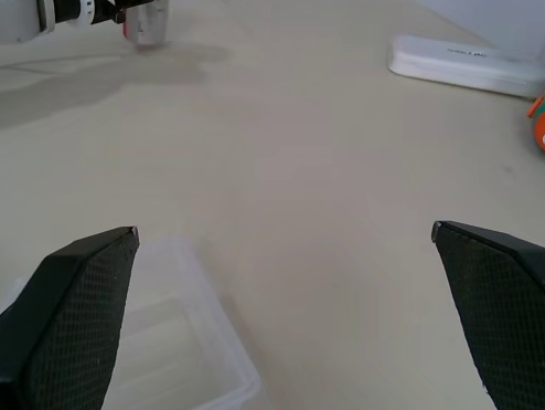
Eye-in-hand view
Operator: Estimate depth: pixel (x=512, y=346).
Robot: 3.0 in
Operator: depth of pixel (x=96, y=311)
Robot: 3.0 in
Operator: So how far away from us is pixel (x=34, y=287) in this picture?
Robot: 2.6 in
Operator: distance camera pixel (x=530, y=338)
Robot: 2.8 in
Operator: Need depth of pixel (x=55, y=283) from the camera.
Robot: 2.7 in
